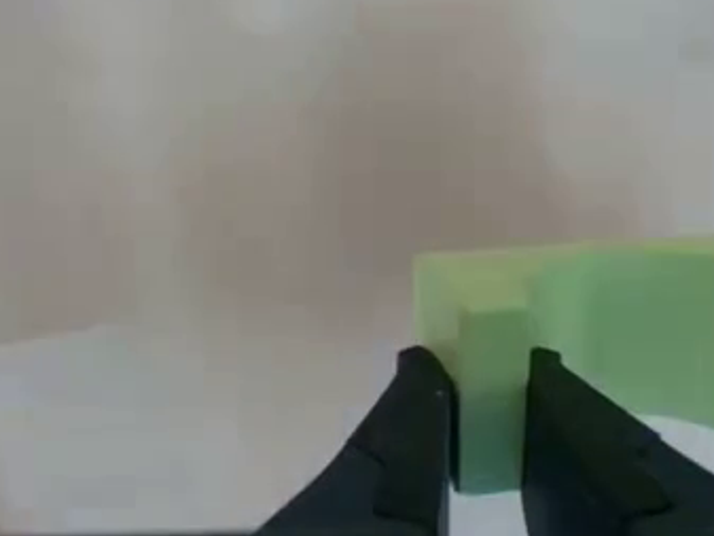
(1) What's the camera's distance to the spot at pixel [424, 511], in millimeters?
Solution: The camera is 61 millimeters from the spot at pixel [424, 511].
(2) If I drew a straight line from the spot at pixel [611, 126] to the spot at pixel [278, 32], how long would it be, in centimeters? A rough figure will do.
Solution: I get 7 centimeters.
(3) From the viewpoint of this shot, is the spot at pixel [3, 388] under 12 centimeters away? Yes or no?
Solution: No
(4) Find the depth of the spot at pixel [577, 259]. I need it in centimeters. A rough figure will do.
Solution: 11 centimeters or so.
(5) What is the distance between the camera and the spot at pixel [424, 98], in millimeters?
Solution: Its depth is about 140 millimeters.
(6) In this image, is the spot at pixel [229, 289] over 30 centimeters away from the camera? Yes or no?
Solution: No
